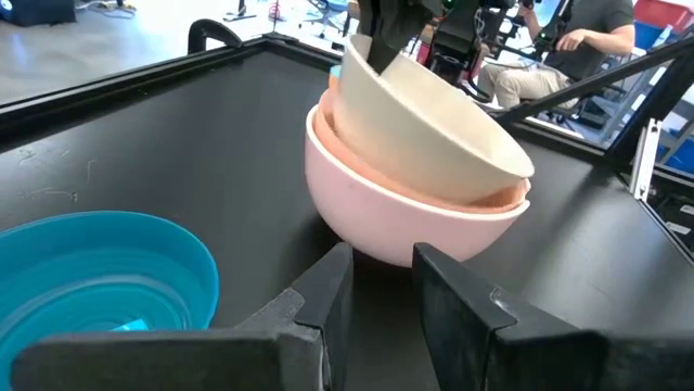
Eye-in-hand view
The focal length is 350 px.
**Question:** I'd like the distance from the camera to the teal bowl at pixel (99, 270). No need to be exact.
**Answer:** 21 cm

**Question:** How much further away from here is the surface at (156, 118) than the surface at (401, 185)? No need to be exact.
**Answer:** 18 cm

